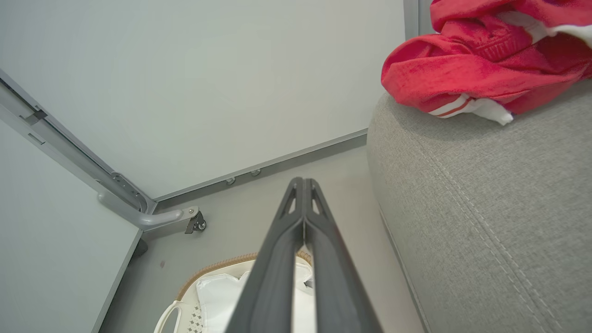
i need the depth for the basket at pixel (203,273)
Measure in centimeters. -> Somewhere near 45.3 centimeters.
Determine whether the clothing at pixel (481,70) or the floor at pixel (231,217) is closer to the camera. -> Going with the clothing.
What depth does the camera see point (236,169) at, in centimeters? -> That's 78.3 centimeters.
Is the distance from the camera to point (147,114) greater than the distance to point (122,170)? Yes or no? -> No.
Camera-to-point (538,23) range, in centimeters? -> Roughly 16.9 centimeters.
What depth does the camera see point (150,227) at, in centimeters? -> 73.0 centimeters or so.
